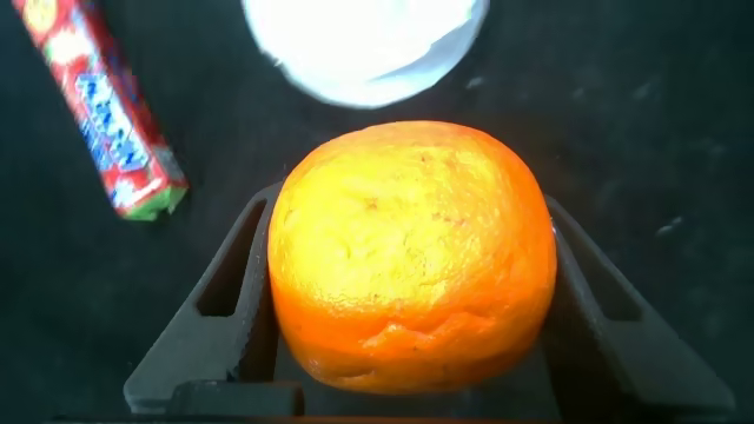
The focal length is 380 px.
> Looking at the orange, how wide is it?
6.1 cm
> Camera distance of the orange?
6.9 cm
